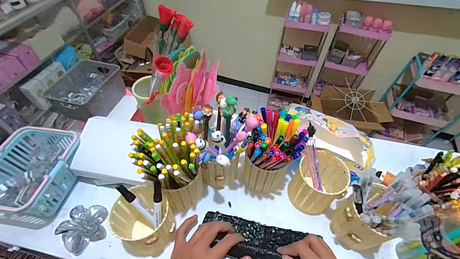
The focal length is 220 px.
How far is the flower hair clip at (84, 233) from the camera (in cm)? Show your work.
Edges: (63, 244), (107, 209)
Physical size ≈ 9.9 cm
Size in pixels = √((107 - 63)² + (244 - 209)²) = 56 px
Distance from the camera = focal length × physical size / size in pixels = 220 × 9.9 / 56 = 38.9 cm
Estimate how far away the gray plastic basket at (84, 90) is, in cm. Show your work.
Edges: (63, 115), (118, 65)
Physical size ≈ 17.7 cm
Size in pixels = √((118 - 63)² + (115 - 65)²) = 74 px
Distance from the camera = focal length × physical size / size in pixels = 220 × 17.7 / 74 = 52.6 cm
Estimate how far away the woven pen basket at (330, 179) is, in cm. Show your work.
Edges: (318, 149), (318, 214)
Physical size ≈ 12.4 cm
Size in pixels = 214 - 149 = 65 px
Distance from the camera = focal length × physical size / size in pixels = 220 × 12.4 / 65 = 42.0 cm
